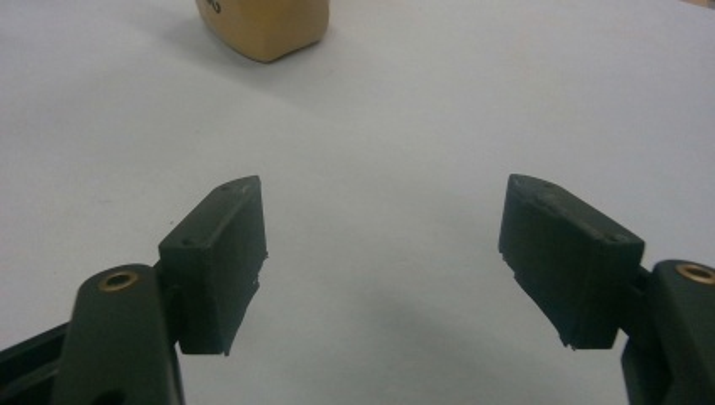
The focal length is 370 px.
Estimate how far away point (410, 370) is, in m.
0.12
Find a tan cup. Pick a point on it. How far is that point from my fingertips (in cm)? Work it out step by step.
Where the fingertips would meet: pixel (385, 223), depth ~ 11.2 cm
Tan cup: pixel (263, 26), depth ~ 19.3 cm
Ahead = object depth - fingertip depth = 19.3 - 11.2 = 8.1 cm
Right of the fingertips ~ -5.8 cm
Down from the fingertips ~ -9.9 cm
Distance = sqrt(ahead**2 + right**2 + down**2) = sqrt(8.1**2 + (-5.8)**2 + (-9.9)**2) = 14.0 cm
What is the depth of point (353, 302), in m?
0.13
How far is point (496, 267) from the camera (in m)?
0.15
